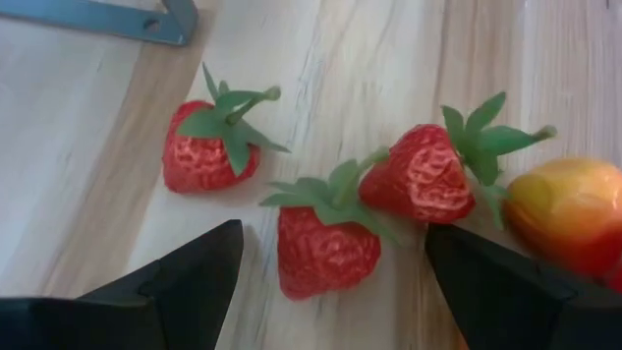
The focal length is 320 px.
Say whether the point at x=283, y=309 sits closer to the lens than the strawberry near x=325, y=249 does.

no

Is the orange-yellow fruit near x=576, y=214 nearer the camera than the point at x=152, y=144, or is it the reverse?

the orange-yellow fruit near x=576, y=214

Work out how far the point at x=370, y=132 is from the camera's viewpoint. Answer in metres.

0.123 m

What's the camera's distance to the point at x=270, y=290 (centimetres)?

10.8 cm

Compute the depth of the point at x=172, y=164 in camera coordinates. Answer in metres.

0.097 m

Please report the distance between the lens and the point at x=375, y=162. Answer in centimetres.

10.6 cm

